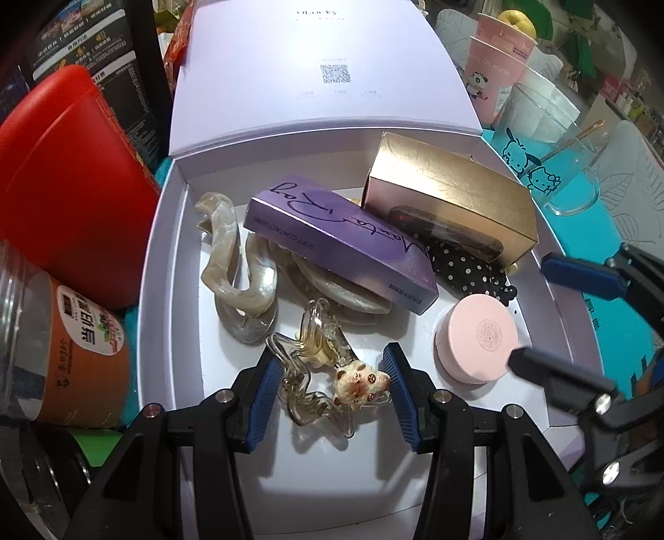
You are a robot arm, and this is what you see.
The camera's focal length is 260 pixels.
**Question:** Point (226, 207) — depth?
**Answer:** About 13.0 centimeters from the camera.

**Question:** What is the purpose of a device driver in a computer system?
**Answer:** A device driver allows the operating system to communicate with and control a hardware device.

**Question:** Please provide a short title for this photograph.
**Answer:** Robot gripper reaching into a box of accessories

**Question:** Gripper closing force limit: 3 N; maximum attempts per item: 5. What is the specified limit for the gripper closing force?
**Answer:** The gripper closing force limit is 3 N.

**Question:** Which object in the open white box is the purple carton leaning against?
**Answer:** The gold carton

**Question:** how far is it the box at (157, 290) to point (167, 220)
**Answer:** About 4.0 centimeters apart.

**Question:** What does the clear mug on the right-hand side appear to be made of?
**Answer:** Clear glass or plastic

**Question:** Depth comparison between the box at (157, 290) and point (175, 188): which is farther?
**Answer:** Point (175, 188), it's more distant.

